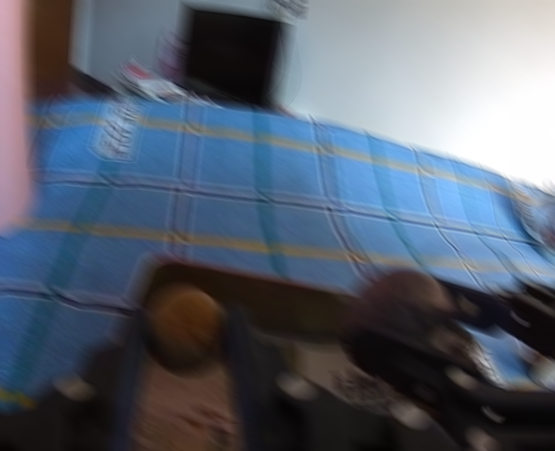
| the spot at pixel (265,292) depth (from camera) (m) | 0.206 |
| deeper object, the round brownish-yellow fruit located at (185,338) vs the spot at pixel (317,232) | spot at pixel (317,232) |
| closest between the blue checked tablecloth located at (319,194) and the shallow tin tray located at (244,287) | shallow tin tray |
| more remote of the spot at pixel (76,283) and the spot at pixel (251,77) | spot at pixel (251,77) |
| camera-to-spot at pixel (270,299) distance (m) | 0.209 |
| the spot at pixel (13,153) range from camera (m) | 0.225 |
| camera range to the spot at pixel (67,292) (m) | 0.202 |
